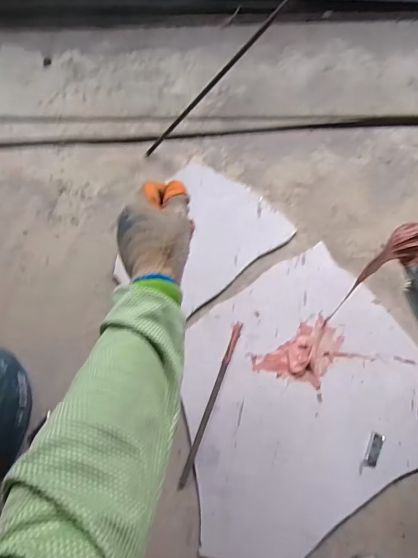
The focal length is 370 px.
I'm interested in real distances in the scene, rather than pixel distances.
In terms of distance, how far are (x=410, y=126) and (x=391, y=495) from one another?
771mm

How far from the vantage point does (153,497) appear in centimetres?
26.8

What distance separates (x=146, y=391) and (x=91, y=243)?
1.742ft

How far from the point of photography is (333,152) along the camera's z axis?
32.89 inches

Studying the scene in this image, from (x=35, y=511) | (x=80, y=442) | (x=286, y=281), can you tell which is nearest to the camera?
(x=35, y=511)

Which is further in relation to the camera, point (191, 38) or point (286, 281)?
point (191, 38)

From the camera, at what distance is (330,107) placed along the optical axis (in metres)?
0.874

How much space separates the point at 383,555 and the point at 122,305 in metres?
0.558

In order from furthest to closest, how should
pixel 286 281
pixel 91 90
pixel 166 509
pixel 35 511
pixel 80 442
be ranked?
pixel 91 90, pixel 286 281, pixel 166 509, pixel 80 442, pixel 35 511

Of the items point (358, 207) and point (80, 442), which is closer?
point (80, 442)

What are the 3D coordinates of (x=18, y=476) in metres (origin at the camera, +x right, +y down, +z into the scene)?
(-0.120, 0.124, 0.233)

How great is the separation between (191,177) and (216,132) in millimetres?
154

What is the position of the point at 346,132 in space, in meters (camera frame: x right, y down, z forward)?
(0.319, -0.339, 0.861)

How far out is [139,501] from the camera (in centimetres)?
25.3

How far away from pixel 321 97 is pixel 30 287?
2.544 feet

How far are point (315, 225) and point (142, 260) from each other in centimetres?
48.7

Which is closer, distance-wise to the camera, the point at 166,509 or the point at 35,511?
the point at 35,511

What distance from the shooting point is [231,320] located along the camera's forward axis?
682 mm

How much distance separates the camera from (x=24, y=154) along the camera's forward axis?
0.847 metres

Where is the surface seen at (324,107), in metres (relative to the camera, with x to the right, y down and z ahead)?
(0.272, -0.404, 0.876)

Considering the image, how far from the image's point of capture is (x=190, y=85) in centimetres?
92.0

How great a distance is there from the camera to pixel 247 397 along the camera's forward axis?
634 millimetres

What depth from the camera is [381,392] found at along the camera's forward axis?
0.626 meters
